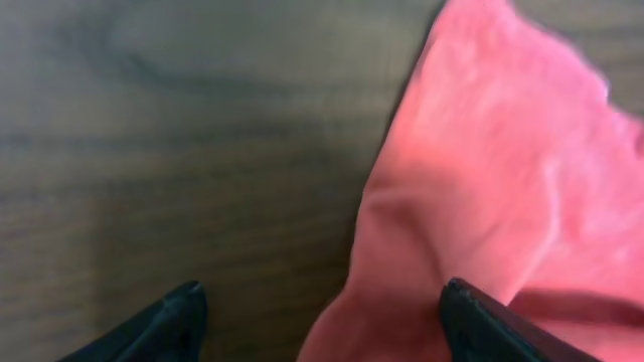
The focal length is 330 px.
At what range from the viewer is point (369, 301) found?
103 millimetres

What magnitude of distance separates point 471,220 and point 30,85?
0.154 metres

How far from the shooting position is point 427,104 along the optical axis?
120 mm

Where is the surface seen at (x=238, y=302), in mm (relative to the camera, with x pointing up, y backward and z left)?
(-37, -100, 26)

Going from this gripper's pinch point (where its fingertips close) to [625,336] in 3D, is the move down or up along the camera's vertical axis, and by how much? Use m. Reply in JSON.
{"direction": "down", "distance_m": 0.019}

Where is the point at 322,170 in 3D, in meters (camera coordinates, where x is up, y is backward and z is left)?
(0.004, -0.112, 0.001)

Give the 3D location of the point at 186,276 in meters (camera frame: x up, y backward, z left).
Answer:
(-0.029, -0.100, 0.042)

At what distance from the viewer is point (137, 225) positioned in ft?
0.332

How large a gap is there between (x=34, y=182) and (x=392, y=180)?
114 mm

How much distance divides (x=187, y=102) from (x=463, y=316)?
0.347ft

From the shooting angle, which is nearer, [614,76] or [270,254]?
[270,254]

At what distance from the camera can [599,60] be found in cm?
13.5

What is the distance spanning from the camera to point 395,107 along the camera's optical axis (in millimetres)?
120

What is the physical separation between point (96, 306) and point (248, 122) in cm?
7.3

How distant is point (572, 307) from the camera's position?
4.36 inches

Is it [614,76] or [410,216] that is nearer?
[410,216]

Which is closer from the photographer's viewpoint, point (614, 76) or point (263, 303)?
point (263, 303)

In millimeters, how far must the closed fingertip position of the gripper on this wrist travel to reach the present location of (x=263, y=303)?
19

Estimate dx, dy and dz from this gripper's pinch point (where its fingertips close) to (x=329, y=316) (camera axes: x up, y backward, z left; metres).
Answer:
(-0.008, -0.006, -0.003)

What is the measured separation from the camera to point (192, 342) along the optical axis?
3.55 inches

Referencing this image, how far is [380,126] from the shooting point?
118 millimetres

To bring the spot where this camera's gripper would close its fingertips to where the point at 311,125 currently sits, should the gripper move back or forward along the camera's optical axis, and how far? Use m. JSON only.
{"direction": "forward", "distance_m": 0.019}

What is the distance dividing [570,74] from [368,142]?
89 mm

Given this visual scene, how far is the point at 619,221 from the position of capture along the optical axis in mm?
119

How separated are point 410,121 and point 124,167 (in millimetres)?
98
